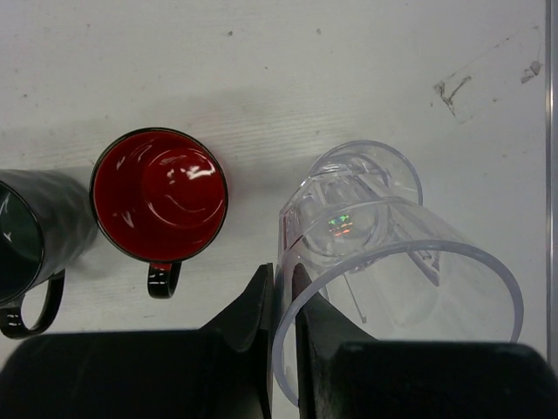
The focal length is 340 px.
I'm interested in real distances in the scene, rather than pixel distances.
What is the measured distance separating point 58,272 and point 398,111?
32.2 centimetres

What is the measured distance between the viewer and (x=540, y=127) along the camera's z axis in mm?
330

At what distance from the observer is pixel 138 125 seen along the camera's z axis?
294 mm

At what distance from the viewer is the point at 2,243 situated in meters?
0.274

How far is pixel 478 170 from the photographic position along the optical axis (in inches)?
13.00

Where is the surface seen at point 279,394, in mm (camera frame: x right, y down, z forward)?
(-7, 186, 353)

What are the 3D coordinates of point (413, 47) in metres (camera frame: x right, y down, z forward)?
(0.115, -0.150, 0.305)

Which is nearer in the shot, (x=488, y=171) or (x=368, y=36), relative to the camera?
(x=368, y=36)

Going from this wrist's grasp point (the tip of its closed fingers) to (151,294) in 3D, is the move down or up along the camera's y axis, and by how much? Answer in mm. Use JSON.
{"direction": "down", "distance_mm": 39}

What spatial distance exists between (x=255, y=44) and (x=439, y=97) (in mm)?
174

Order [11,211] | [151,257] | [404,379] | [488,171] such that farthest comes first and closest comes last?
[488,171]
[11,211]
[151,257]
[404,379]

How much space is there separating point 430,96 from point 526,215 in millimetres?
159

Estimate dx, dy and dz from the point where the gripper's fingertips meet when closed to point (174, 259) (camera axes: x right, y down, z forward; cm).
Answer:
(-7.4, 1.2, 8.2)

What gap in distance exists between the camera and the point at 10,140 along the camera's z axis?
28.7 cm

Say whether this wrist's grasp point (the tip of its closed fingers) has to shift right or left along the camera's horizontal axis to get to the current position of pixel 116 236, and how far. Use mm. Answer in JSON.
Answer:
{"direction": "left", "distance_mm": 111}

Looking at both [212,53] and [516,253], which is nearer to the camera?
[212,53]

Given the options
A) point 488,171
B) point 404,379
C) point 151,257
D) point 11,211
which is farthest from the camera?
point 488,171

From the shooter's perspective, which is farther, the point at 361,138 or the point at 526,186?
the point at 526,186

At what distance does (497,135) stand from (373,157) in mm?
125

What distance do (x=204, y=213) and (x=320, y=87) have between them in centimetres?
15.1

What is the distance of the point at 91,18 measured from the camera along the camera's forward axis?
27.7 cm

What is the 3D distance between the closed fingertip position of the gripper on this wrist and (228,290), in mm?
193

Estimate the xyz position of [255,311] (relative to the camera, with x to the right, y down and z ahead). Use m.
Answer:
(-0.007, 0.024, 0.085)

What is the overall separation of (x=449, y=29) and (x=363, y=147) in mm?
131

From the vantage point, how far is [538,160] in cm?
33.6

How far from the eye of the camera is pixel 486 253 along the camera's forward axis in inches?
13.63

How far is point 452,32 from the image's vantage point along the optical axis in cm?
30.6
